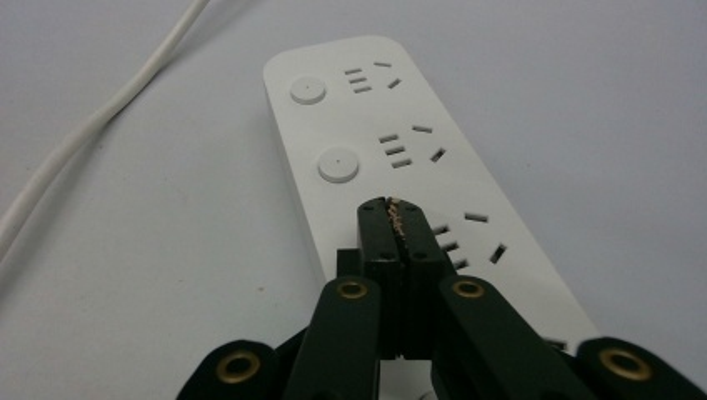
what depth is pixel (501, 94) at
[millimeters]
197 mm
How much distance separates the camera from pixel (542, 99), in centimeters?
19.5 cm
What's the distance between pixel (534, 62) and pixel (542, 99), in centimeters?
3.1 cm
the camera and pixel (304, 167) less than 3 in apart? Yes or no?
no
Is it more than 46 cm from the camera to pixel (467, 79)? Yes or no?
no
